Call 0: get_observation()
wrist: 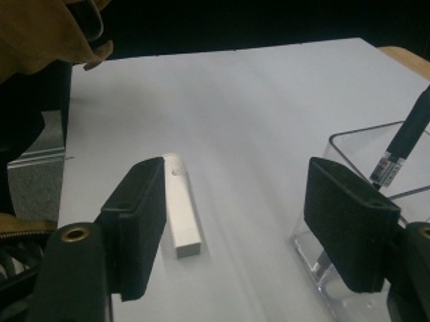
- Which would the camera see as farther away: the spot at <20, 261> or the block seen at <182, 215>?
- The spot at <20, 261>.
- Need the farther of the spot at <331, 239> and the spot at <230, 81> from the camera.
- The spot at <230, 81>.
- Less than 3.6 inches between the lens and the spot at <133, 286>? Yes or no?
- Yes.
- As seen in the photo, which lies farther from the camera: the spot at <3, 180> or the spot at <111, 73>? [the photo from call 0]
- The spot at <111, 73>.
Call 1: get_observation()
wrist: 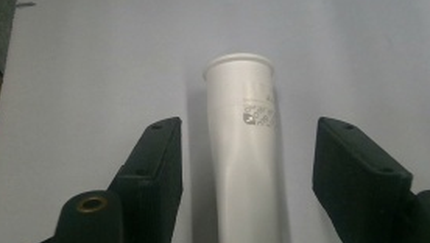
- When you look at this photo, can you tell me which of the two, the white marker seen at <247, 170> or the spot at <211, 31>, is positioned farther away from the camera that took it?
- The spot at <211, 31>.
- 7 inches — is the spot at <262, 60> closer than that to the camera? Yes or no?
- Yes.
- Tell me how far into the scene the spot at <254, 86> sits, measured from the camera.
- 5 inches.
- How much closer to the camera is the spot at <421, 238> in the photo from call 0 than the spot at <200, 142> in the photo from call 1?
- 3 inches.
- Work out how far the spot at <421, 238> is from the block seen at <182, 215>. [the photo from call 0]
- 7 inches.
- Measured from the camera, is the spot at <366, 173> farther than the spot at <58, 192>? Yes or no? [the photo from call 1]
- No.
